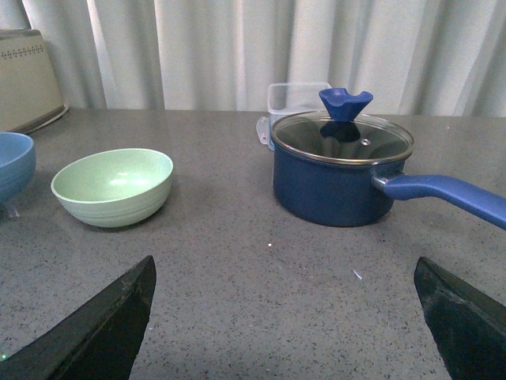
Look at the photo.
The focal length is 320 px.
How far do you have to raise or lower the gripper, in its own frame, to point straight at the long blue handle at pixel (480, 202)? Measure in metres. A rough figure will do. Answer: The TCP, moving up or down in the gripper's frame to center on the long blue handle at pixel (480, 202), needs to go 0.06 metres down.
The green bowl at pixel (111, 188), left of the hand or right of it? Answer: Left, no doubt.
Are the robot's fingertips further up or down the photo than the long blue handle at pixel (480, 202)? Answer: In the photo, the robot's fingertips appear further down.
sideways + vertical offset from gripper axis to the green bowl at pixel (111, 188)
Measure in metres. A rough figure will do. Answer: To center the green bowl at pixel (111, 188) on the tool axis, the gripper moves 0.20 metres to the left and 0.13 metres down.
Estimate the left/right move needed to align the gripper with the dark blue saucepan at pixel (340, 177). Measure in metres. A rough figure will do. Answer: Around 0.08 metres to the right.
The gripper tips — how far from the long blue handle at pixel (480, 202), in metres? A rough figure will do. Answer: About 0.23 metres from the long blue handle at pixel (480, 202).
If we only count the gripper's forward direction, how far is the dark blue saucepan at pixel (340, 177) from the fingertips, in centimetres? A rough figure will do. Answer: 22 centimetres forward.
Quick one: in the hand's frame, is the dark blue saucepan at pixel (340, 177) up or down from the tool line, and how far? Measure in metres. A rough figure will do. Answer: The TCP, moving up or down in the tool frame to center on the dark blue saucepan at pixel (340, 177), needs to go 0.08 metres down.
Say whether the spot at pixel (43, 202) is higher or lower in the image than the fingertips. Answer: The spot at pixel (43, 202) is higher in the image.
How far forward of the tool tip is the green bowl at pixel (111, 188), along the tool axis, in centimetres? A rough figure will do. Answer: 29 centimetres along the approach axis.
